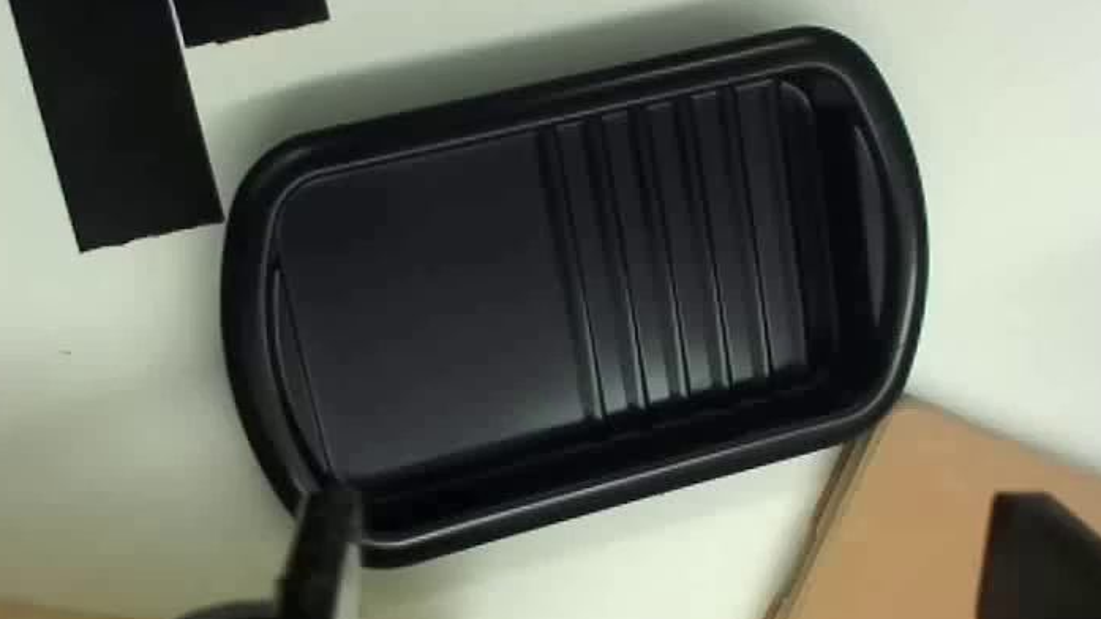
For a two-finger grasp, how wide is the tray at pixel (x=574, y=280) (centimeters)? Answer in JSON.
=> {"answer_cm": 15.1}
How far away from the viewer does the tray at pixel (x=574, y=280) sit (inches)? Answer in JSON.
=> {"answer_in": 16.8}
